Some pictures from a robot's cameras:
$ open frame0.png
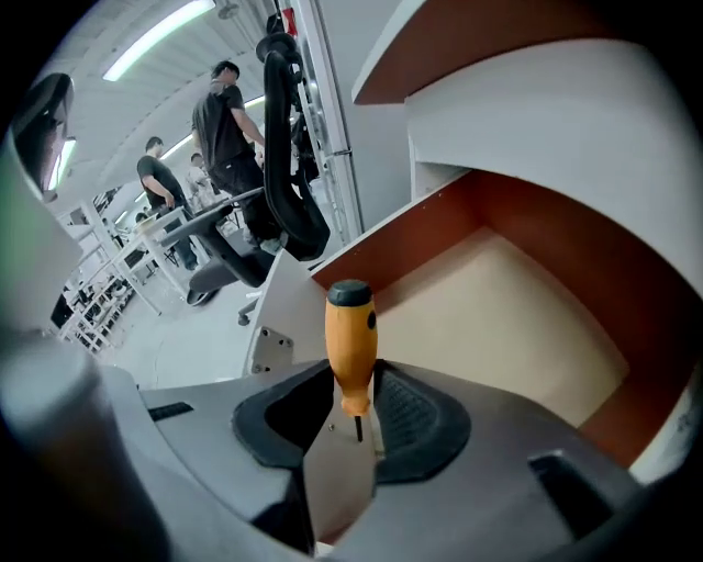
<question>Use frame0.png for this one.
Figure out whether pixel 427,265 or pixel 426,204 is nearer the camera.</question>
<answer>pixel 426,204</answer>
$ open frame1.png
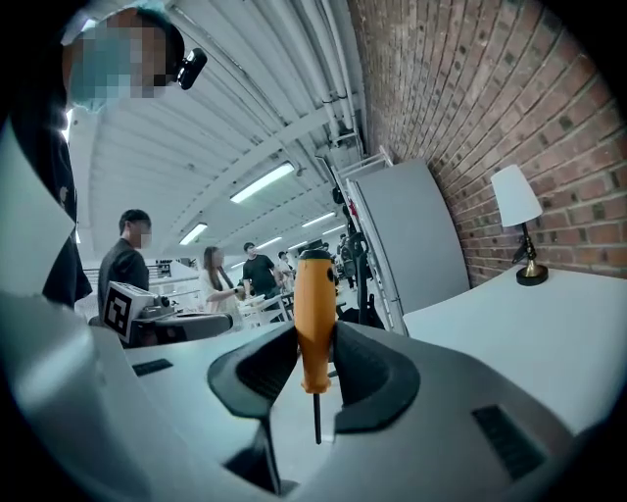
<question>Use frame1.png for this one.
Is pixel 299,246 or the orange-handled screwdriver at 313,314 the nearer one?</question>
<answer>the orange-handled screwdriver at 313,314</answer>
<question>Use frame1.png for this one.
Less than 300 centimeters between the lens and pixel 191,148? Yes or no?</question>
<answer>yes</answer>
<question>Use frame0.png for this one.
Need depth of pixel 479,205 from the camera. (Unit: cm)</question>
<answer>19.5 centimeters</answer>
